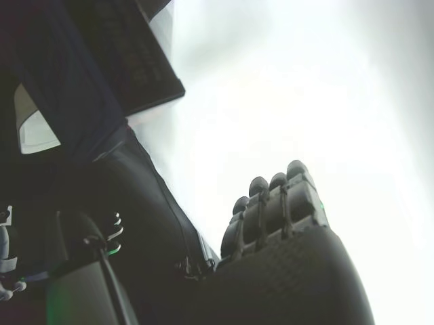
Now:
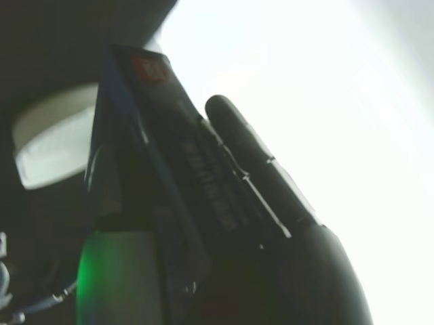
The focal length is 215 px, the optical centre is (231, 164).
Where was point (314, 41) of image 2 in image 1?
[330, 36]
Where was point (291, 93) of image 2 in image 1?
[300, 85]
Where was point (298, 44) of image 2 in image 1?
[313, 36]
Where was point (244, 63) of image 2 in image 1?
[255, 50]
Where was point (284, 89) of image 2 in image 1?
[293, 81]
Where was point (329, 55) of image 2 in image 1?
[343, 51]
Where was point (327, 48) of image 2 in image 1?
[342, 44]
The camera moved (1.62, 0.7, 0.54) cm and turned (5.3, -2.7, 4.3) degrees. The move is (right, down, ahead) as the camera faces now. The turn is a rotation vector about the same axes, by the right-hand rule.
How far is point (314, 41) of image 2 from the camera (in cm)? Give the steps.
In image 1: (330, 36)
Lens distortion: too large to triangulate
Depth by eye: about 21.3 cm
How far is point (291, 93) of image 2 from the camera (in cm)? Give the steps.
In image 1: (300, 85)
Lens distortion: small
Without the rotation = (300, 85) rotated by (-5.3, 2.7, -4.3) degrees = (304, 101)
Shift in x = 304 - 291 = 13 px
Pixels from centre = 304 - 231 = 73 px
Depth = (focal length * move right - pixels from centre * move ahead) / shift = (215 * 1.62 - 73 * 0.54) / 13 = (348.3 - 39.42) / 13 = 308.88 / 13 = 23.8 cm
